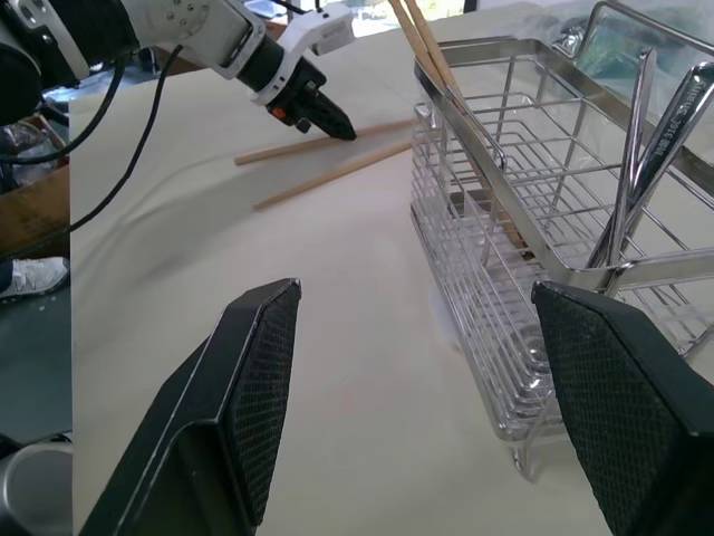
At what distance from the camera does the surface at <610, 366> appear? 6.9 centimeters.
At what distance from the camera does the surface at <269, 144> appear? 47.7 centimeters.
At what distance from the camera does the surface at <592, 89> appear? 22.3 centimeters.
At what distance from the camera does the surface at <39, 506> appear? 32.3 centimeters.
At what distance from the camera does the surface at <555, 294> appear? 9.1 centimeters.
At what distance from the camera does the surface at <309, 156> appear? 45.6 centimeters.
